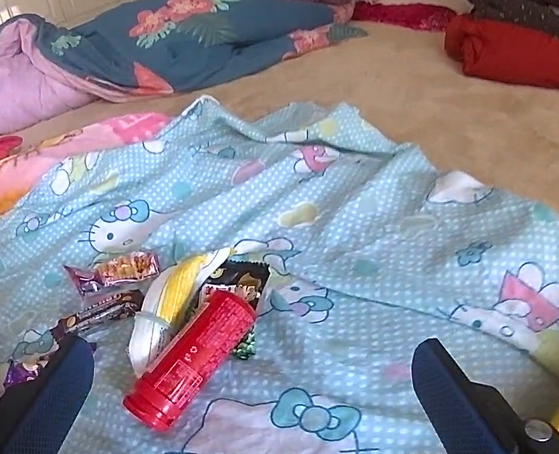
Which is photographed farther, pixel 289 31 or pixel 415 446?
pixel 289 31

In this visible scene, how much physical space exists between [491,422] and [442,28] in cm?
111.3

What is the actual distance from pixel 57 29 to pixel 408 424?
1323 mm

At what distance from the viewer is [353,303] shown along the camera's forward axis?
0.911 feet

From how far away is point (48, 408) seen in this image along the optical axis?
8.0 cm

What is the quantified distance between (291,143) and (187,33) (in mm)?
538

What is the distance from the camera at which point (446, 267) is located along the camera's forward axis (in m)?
0.268

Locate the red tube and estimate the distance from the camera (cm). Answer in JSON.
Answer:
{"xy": [193, 357], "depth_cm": 22.1}

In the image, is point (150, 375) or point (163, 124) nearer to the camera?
point (150, 375)

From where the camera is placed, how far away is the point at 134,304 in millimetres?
304

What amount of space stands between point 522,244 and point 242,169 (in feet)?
0.914

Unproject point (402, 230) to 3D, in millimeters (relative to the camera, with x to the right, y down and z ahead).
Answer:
(97, 2, 312)

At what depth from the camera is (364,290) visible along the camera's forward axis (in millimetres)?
271

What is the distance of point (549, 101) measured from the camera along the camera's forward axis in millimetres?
502

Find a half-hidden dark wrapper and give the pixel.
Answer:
(240, 285)

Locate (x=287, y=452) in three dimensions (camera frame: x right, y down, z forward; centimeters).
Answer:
(0.6, 11.8, 19.1)

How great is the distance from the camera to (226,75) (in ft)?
2.741

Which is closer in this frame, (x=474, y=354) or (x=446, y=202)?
(x=474, y=354)

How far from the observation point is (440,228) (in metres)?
0.301
